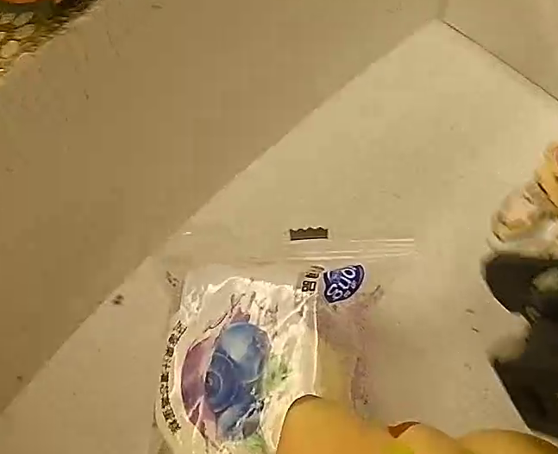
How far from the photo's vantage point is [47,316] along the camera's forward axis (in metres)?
0.207

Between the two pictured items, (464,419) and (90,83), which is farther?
(464,419)

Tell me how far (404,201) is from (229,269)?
89 millimetres

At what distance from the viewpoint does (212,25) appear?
0.616 feet

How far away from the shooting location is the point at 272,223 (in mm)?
241

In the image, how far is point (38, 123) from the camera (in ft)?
0.522

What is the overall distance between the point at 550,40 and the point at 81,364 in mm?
221

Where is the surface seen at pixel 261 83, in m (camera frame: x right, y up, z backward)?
(-0.007, 0.051, -0.226)

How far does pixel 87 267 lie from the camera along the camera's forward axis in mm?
211

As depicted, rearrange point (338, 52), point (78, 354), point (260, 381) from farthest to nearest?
1. point (338, 52)
2. point (78, 354)
3. point (260, 381)

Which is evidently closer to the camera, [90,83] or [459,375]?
[90,83]

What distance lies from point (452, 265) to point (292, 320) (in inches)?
3.38

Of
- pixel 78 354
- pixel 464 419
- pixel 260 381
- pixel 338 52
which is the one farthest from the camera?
pixel 338 52

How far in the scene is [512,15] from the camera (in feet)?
0.832

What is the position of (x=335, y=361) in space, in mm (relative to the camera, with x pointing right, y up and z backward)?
(15, -35, -167)

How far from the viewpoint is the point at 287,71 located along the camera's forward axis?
0.769 ft

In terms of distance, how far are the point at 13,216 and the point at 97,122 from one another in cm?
3.4

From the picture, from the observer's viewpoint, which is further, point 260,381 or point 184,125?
point 184,125

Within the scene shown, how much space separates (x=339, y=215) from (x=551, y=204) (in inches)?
3.36

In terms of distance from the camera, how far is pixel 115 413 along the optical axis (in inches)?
8.28

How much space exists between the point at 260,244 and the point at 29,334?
8.9 centimetres

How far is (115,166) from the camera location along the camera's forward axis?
0.194 meters

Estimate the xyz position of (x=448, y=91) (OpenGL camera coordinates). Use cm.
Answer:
(7.1, 6.0, -26.9)
